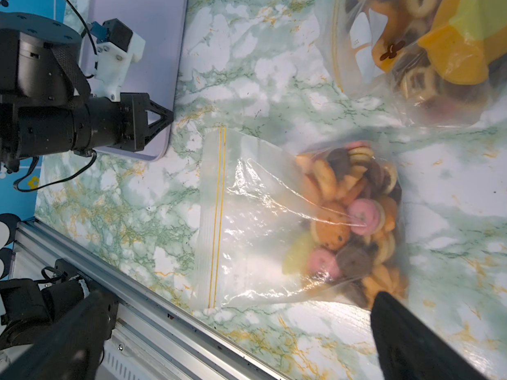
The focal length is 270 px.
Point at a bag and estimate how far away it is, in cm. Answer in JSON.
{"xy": [301, 234], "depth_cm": 30.3}
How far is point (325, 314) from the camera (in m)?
0.294
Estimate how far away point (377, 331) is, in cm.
9.3
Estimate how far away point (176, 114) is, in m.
0.422
